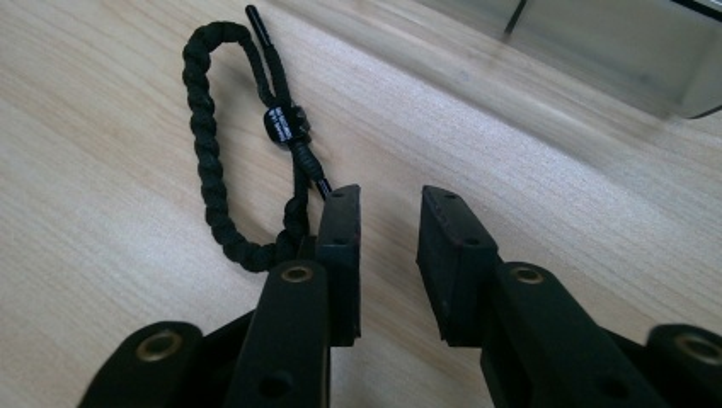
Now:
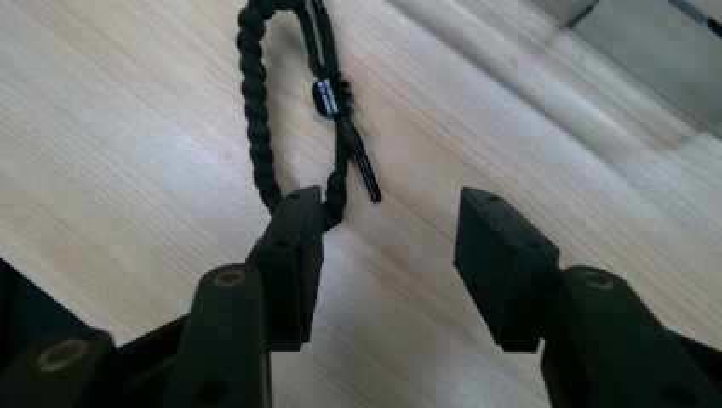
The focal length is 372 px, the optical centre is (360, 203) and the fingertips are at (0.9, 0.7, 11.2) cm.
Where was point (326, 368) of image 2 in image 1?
out of view
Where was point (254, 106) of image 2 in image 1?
[203, 138]
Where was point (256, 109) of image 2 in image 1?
[205, 142]
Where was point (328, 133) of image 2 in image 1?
[285, 164]
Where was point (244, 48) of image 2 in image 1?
[189, 80]
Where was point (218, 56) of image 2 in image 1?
[170, 102]
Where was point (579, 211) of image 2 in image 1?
[563, 213]
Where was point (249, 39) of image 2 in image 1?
[194, 70]
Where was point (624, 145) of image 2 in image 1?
[592, 141]
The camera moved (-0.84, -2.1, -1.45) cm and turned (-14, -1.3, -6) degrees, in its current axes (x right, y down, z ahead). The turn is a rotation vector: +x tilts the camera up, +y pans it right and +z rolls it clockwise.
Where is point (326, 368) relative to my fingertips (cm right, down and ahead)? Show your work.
Match in image 1: out of view, so can't triangulate
Depth by eye ≈ 14.6 cm
Right of the camera = (x − centre x) × depth / focal length = (326 − 360) × 14.6 / 372 = -1.3 cm
Down from the camera = (y − centre y) × depth / focal length = (368 − 203) × 14.6 / 372 = 6.5 cm
Offset = (right, down, depth) − fingertips = (-1.3, 6.5, 14.6) − (0.9, 0.7, 11.2) = (-2.2, 5.8, 3.4) cm
Between the fingers? no
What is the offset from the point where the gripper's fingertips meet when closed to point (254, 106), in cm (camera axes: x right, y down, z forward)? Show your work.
Match in image 1: (203, 138)
Lens distortion: small
Without the rotation = (203, 138) rotated by (14, 1.3, 6) degrees = (214, 22)
Parallax in y = 22 − 106 = -84 px
Pixels from centre = 22 − 203 = -181 px
Depth = (focal length × move down − pixels from centre × move ahead) / parallax = (372 × (-2.1) − (-181) × (-1.45)) / (-84) = (-781.2 − 262.45) / (-84) = -1043.65 / (-84) = 12.4 cm
Right of the camera = (x − centre x) × depth / focal length = (254 − 360) × 12.4 / 372 = -3.5 cm
Down from the camera = (y − centre y) × depth / focal length = (106 − 203) × 12.4 / 372 = -3.2 cm
Offset = (right, down, depth) − fingertips = (-3.5, -3.2, 12.4) − (0.9, 0.7, 11.2) = (-4.4, -3.9, 1.2) cm
Between the fingers? no
